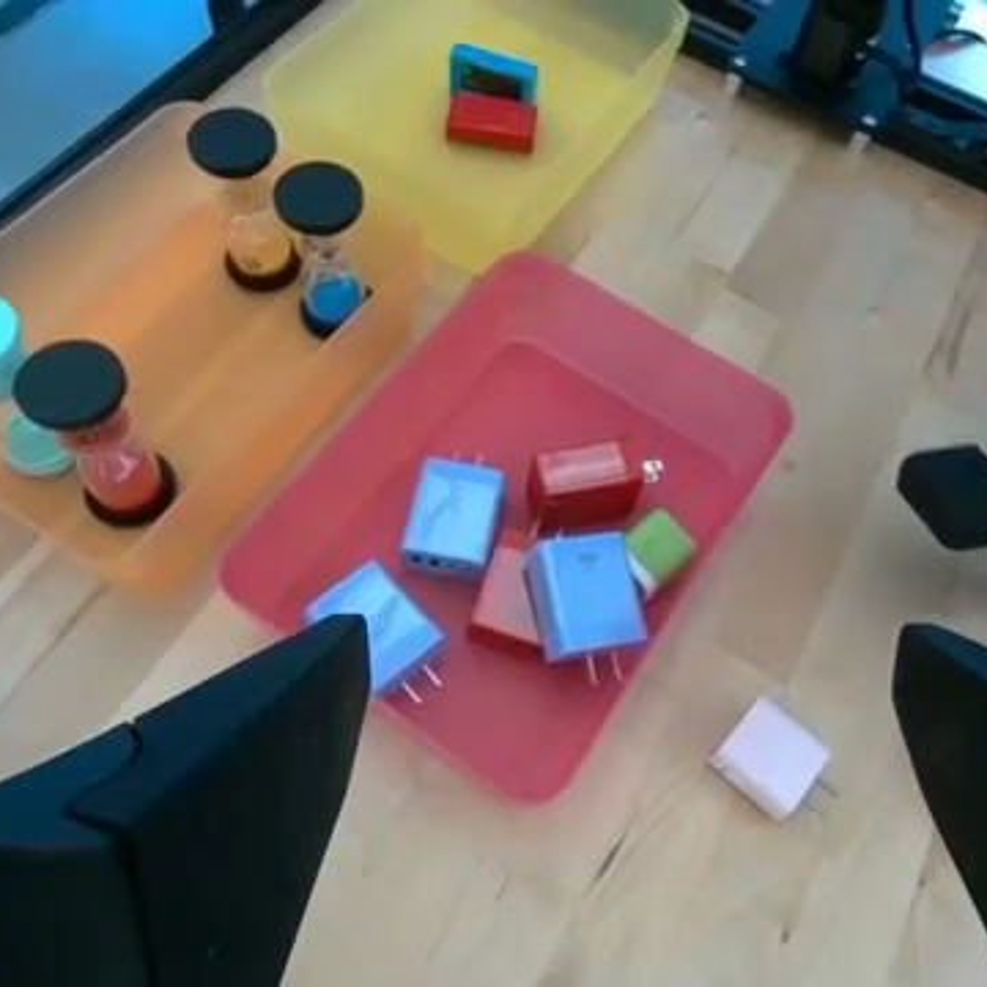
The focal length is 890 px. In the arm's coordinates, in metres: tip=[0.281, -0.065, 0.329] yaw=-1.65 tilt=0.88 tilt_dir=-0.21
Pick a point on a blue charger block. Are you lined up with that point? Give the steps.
Blue charger block: pixel (577, 566)
Where the gripper would land if lowered vertically: (453, 911)
Offset right in the image ≈ 0.047 m
Offset up in the image ≈ 0.148 m
Image right, in the arm's axes = (cos(yaw), sin(yaw)) = (cos(-1.65), sin(-1.65)) = (-0.079, -0.997)
Image up, in the arm's axes = (-sin(yaw), cos(yaw)) = (0.997, -0.079)
Move = offset right × image right + offset up × image up = 0.047 × (-0.079, -0.997) + 0.148 × (0.997, -0.079) = (0.144, -0.059) m
Target = tip + move = (0.281, -0.065) + (0.144, -0.059) = (0.425, -0.124) m
Length of the move = √(0.144² + (-0.059)²) = 0.156 m
Lined up (within 0.02 m)? 0.156 ≥ 0.02, so no
